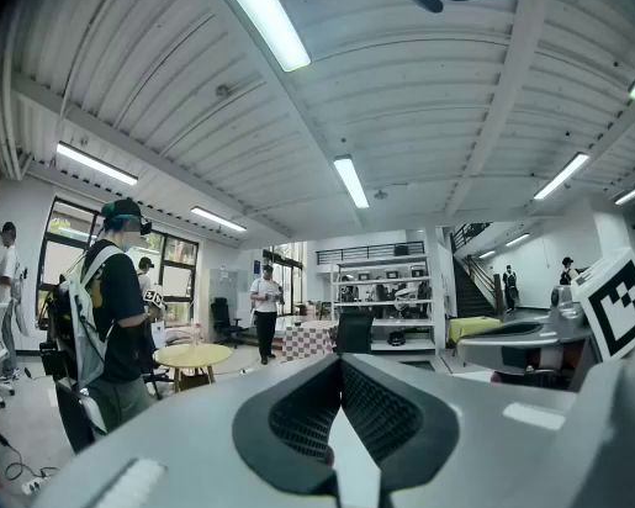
[request] The point at (226, 174) vs the point at (236, 354), which is nearer the lens?
[reply] The point at (226, 174)
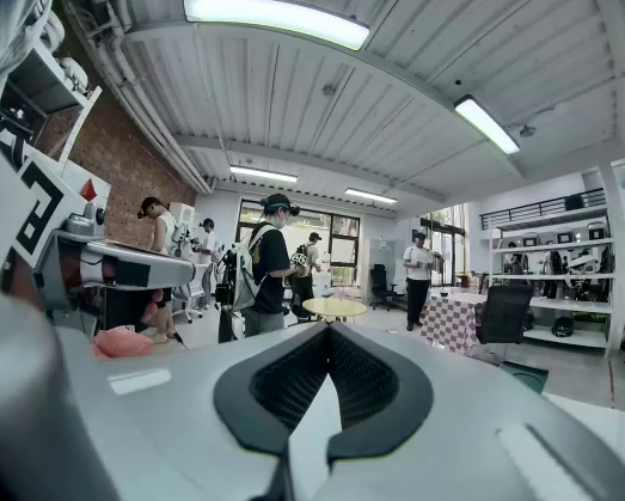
[request] The point at (348, 87) vs the point at (368, 73), which is nearer the lens?
[reply] The point at (368, 73)
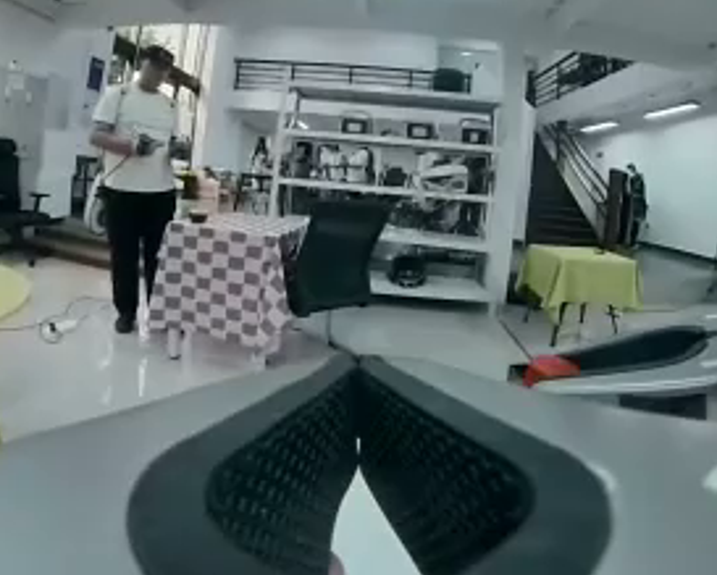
[request] The point at (108, 156) vs the point at (439, 145), which is nearer the lens?
[reply] The point at (108, 156)
